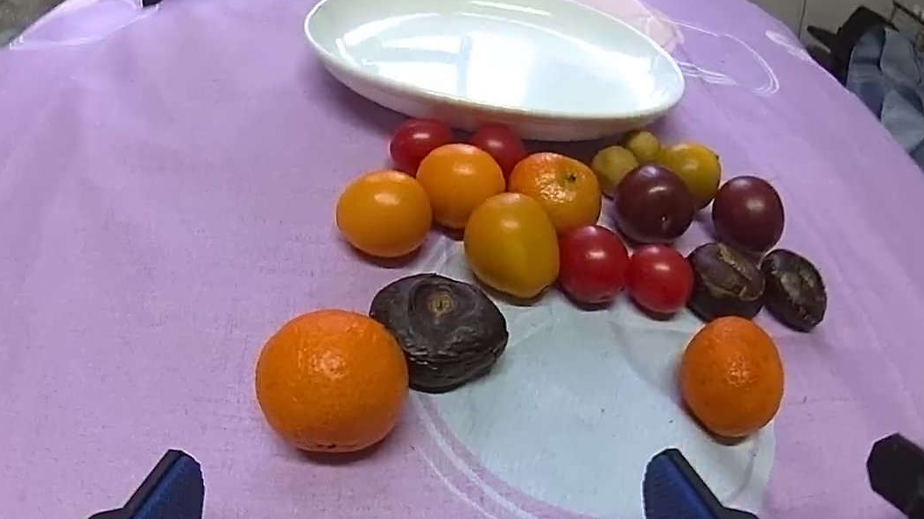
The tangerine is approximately 0.044 m in width.
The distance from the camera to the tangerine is 0.142 m.
